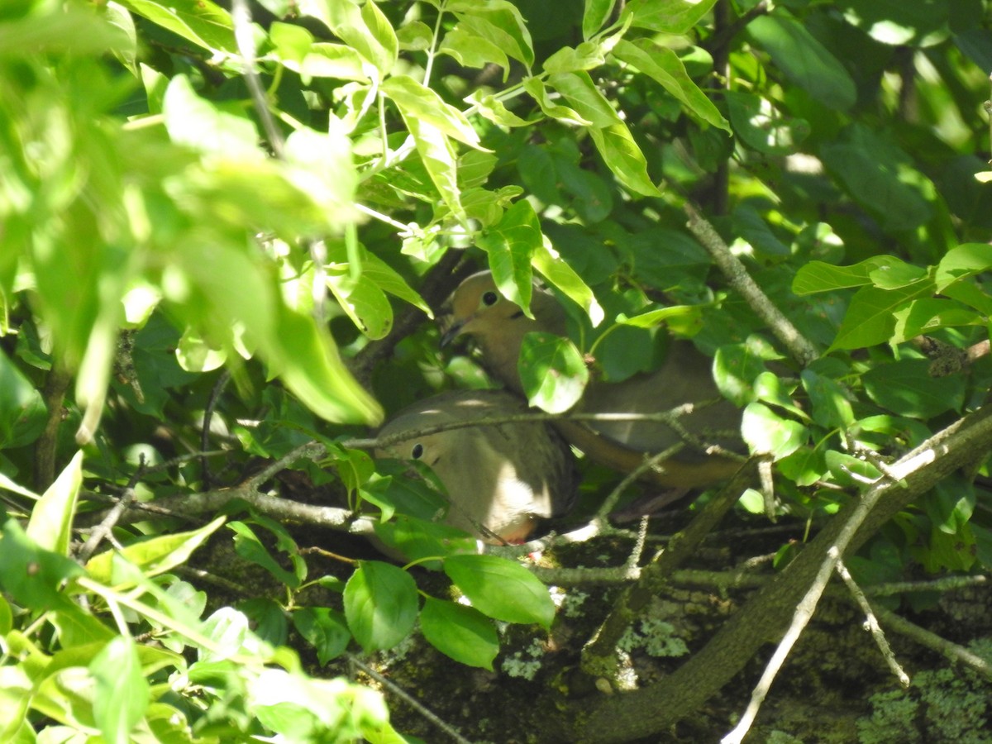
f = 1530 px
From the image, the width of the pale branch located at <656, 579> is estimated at 1.3 centimeters.
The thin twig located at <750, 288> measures 1.0 centimeters across.
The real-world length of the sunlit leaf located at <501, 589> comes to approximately 5.4 centimeters.
